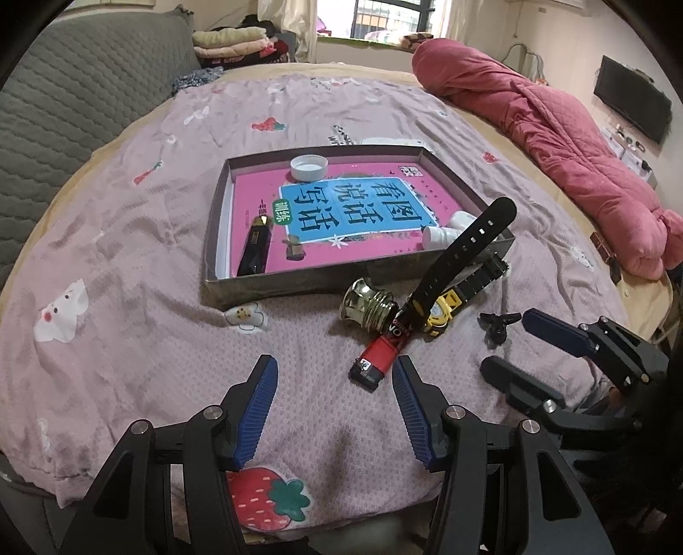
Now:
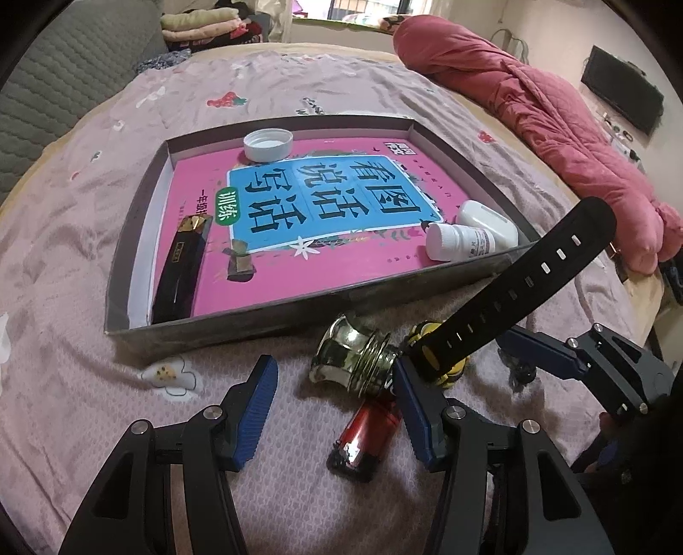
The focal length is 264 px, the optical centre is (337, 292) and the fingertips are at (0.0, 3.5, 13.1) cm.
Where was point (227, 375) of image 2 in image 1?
[284, 317]
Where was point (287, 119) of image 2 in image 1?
[323, 148]
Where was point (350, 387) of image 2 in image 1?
[363, 323]
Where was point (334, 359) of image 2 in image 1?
[354, 303]
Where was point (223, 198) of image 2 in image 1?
[278, 206]
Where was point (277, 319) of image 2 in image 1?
[320, 280]
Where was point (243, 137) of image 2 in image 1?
[289, 161]
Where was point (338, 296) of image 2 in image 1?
[359, 266]
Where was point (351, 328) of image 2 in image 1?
[365, 285]
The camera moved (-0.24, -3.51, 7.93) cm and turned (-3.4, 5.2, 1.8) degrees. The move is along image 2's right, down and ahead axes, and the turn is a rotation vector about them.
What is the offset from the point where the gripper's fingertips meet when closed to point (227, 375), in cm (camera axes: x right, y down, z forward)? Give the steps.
Match in image 1: (284, 317)
Lens distortion: too large to triangulate
Depth ~ 12.6 cm
Right of the camera ~ -5.8 cm
Down from the camera ~ 4.3 cm
Offset = (right, down, depth) - fingertips = (-5.8, 4.3, 12.6) - (0.0, 3.5, 13.1) = (-5.8, 0.8, -0.5) cm
Between the fingers? no
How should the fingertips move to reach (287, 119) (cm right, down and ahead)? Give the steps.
Match in image 1: (323, 148)
Lens distortion: too large to triangulate
Depth ~ 23.8 cm
Right of the camera ~ -5.4 cm
Down from the camera ~ -18.9 cm
Offset = (right, down, depth) - fingertips = (-5.4, -18.9, 23.8) - (0.0, 3.5, 13.1) = (-5.4, -22.4, 10.7) cm
Between the fingers? no
